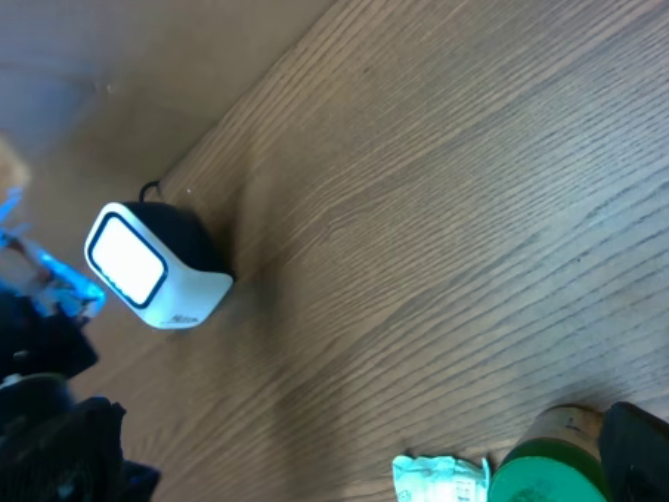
How much depth separates point (603, 297) from point (383, 440)?
(a) 0.20 m
(b) 0.73 m
(c) 0.11 m
(d) 0.38 m
Answer: (c)
What distance separates point (377, 36) from the camera?
(a) 0.13 m
(b) 0.38 m
(c) 0.22 m
Answer: (b)
Give an estimate of the distance between point (203, 18) and point (383, 440).
(a) 0.10 m
(b) 0.71 m
(c) 0.37 m
(d) 0.19 m
Answer: (c)
